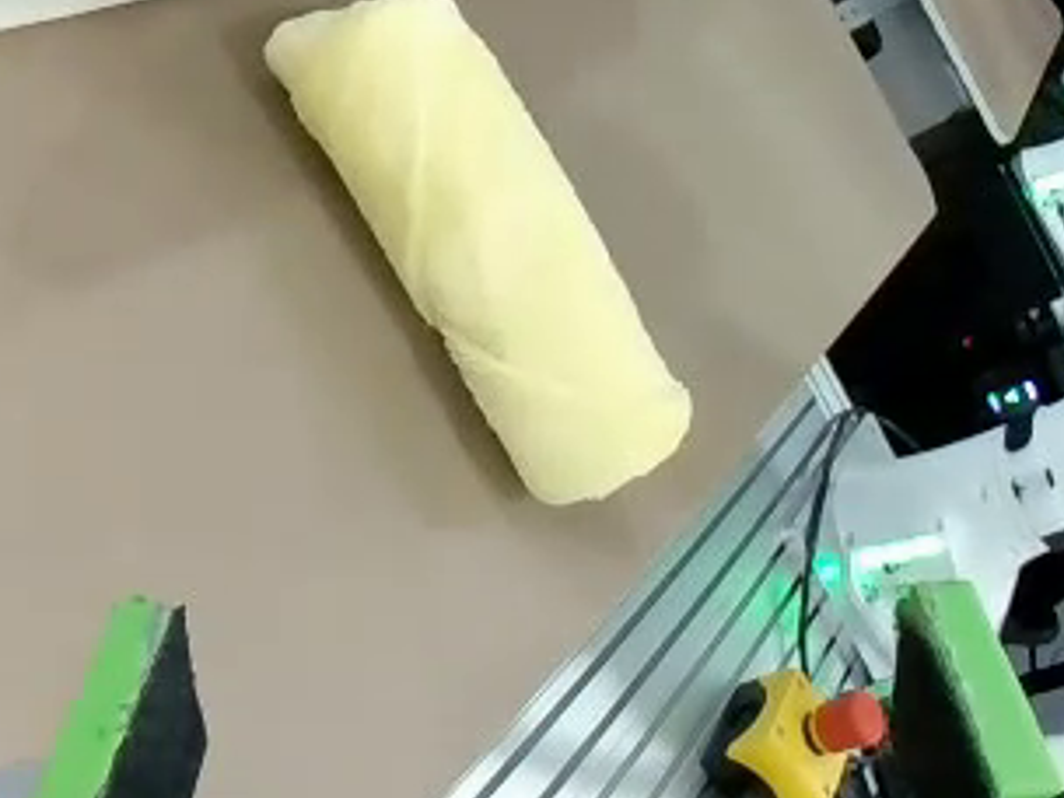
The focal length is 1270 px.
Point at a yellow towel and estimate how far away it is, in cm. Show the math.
Location: (456, 183)
Edge pixels: (348, 9), (635, 473)
Apparent size = √((635 − 348)² + (473 − 9)²) = 546 px
True size ≈ 21.1 cm
Depth = focal length × true size ÷ apparent size = 1270 × 21.1 ÷ 546 = 49.1 cm
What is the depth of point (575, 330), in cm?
48.9
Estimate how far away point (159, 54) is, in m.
0.469
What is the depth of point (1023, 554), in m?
0.947
